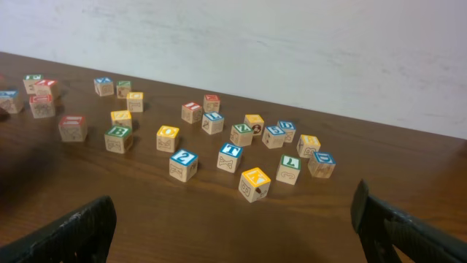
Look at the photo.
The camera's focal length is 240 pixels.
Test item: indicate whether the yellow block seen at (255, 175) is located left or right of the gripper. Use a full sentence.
Relative to my fingers, the yellow block seen at (255, 175) is on my right.
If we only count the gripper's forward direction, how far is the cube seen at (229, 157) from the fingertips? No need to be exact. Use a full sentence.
Along the gripper's pointing direction, the cube seen at (229, 157) lies ahead of the fingertips by 23cm.
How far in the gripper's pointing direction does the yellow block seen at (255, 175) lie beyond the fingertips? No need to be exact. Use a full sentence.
Projected onto the approach axis, the distance from the fingertips to the yellow block seen at (255, 175) comes to 19cm.
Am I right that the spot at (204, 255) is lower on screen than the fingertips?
Yes.
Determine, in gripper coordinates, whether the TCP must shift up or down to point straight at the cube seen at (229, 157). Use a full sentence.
To aim directly at the cube seen at (229, 157), the end effector must shift, in its own frame, down.
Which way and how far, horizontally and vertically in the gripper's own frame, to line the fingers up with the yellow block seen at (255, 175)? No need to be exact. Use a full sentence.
The sideways and vertical offset from the gripper's axis to the yellow block seen at (255, 175) is 3cm to the right and 11cm down.
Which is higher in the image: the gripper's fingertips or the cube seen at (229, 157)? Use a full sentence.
In the image, the cube seen at (229, 157) appears higher than the gripper's fingertips.
